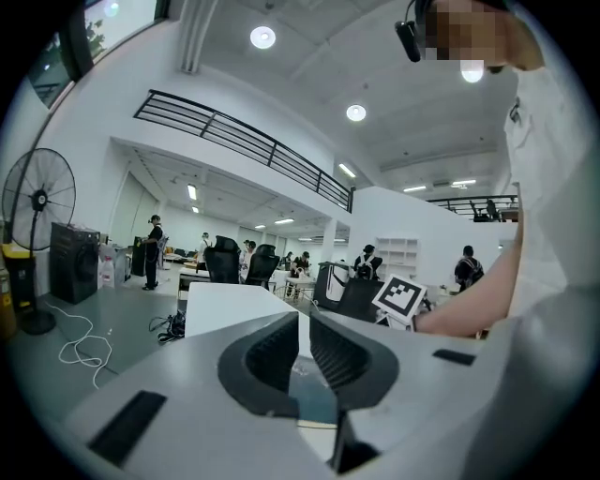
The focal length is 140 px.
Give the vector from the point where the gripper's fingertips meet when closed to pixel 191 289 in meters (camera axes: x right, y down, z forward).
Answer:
(-0.733, 0.265, 0.654)

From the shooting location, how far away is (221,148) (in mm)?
2180

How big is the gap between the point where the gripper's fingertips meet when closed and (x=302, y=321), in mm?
681

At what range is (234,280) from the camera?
62.12 inches

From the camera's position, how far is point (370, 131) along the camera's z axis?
4083mm

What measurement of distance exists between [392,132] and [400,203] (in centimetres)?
300.2

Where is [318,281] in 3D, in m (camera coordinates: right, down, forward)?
(0.391, 0.972, 3.267)

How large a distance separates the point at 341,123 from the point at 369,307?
5874mm

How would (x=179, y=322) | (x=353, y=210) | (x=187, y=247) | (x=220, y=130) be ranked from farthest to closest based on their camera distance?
(x=187, y=247), (x=353, y=210), (x=220, y=130), (x=179, y=322)

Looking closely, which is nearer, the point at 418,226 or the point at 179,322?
the point at 179,322

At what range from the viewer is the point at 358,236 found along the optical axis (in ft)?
13.340

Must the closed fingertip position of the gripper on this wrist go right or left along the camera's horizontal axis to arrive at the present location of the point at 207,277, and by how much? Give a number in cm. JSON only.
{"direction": "left", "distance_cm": 163.6}

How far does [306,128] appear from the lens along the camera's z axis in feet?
11.949

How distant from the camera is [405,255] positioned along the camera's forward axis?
2.859 meters

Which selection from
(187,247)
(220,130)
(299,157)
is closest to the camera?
(220,130)

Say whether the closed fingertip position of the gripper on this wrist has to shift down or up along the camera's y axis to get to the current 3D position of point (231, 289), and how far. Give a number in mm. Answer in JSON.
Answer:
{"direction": "down", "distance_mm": 318}

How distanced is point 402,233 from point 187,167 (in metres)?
5.361

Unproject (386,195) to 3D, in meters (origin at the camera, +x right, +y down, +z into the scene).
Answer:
(2.414, -1.299, 3.561)

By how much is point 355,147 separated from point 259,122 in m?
3.726

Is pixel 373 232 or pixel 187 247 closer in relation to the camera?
pixel 373 232

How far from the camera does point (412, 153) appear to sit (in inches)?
164.19

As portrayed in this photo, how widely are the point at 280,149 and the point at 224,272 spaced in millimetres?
3133

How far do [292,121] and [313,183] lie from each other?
199.6 cm

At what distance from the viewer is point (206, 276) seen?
2161 mm

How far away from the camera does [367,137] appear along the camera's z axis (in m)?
4.380

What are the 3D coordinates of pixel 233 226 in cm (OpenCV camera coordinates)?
(-314.1, -67.6, 613.5)

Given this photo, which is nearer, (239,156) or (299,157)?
(239,156)
